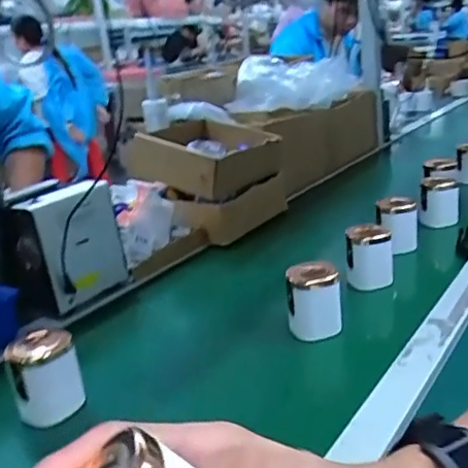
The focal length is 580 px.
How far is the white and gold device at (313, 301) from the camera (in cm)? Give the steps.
Edges: (313, 261), (313, 342)
Real span ≈ 9.0 cm
Span in the image = 342 − 261 = 81 px
Depth = focal length × real span / span in the image = 580 × 9.0 / 81 = 64.4 cm
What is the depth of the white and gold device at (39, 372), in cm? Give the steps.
Edges: (33, 330), (57, 425)
Real span ≈ 9.5 cm
Span in the image = √((57 − 33)² + (425 − 330)²) = 98 px
Depth = focal length × real span / span in the image = 580 × 9.5 / 98 = 56.2 cm
